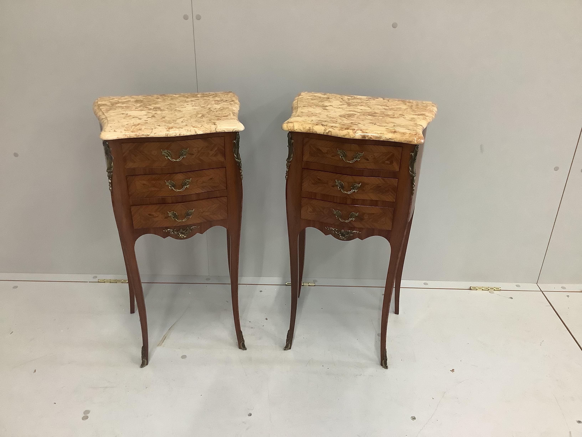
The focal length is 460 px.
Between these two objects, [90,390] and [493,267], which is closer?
[90,390]

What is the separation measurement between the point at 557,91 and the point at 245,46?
125 centimetres

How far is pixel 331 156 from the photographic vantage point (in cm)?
145

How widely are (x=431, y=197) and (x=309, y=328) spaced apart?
2.56 ft

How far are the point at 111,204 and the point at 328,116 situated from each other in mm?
1131

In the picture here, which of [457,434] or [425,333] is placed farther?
[425,333]

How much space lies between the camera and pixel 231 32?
1.76 m

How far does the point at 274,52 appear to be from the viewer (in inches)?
70.5

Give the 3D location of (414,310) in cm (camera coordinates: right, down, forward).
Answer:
(55, 41, 203)

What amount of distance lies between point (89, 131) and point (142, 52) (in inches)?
16.2

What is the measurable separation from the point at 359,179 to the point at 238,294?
0.89 m

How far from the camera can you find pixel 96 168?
6.52 ft

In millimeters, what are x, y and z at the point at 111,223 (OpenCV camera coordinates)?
(-820, 22, 2090)

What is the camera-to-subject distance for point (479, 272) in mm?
2188

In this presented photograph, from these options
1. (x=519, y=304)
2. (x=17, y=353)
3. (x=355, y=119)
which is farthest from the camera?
(x=519, y=304)

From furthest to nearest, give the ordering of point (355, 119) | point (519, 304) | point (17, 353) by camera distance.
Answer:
point (519, 304)
point (17, 353)
point (355, 119)

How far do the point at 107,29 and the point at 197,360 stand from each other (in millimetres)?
1316

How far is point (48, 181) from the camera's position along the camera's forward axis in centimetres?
201

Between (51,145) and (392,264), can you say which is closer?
(392,264)

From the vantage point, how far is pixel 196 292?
2.10 meters

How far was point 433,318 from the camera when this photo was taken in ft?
6.51

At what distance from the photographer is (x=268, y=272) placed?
7.15 feet

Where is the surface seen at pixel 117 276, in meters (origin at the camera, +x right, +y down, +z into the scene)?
(-0.83, 0.28, 2.19)
